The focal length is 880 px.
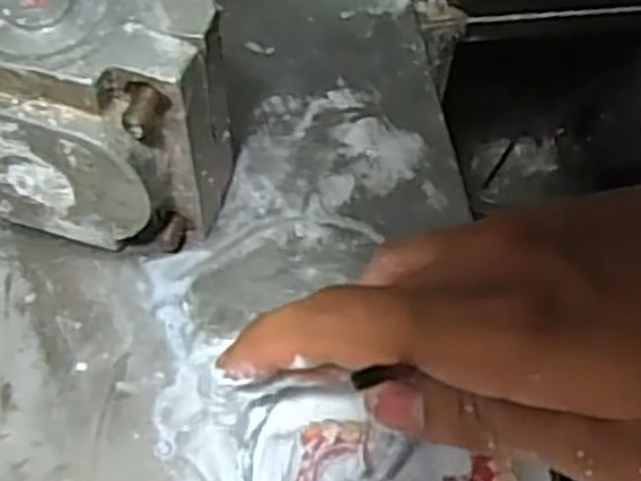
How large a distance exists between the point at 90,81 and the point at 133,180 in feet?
0.134

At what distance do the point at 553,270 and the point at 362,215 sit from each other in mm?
185

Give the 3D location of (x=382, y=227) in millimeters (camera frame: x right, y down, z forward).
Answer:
(28, -6, 399)

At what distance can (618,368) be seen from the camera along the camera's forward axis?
211 millimetres

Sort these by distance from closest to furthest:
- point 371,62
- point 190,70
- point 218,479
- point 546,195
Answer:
point 190,70 → point 218,479 → point 371,62 → point 546,195

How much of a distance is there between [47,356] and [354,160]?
0.164 m

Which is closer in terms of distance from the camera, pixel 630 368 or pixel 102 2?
pixel 630 368

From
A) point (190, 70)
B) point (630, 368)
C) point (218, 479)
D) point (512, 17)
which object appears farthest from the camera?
point (512, 17)

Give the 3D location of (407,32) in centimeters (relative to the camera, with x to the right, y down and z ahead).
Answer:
(4.6, -10.9, 46.2)

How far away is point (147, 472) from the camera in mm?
337

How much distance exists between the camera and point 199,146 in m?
0.339

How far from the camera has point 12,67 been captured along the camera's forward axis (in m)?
0.297

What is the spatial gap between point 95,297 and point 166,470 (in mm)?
83

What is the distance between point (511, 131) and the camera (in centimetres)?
111.2

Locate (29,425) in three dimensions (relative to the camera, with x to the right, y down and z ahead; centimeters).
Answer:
(-11.4, 7.2, 34.4)

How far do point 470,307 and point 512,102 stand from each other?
36.54 inches

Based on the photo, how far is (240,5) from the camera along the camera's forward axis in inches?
18.20

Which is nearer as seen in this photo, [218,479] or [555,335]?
[555,335]

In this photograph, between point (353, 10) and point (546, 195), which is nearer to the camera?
point (353, 10)

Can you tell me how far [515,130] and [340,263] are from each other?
777 mm

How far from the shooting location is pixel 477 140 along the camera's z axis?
110.1 cm

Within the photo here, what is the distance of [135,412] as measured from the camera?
350mm

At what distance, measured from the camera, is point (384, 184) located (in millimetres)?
411
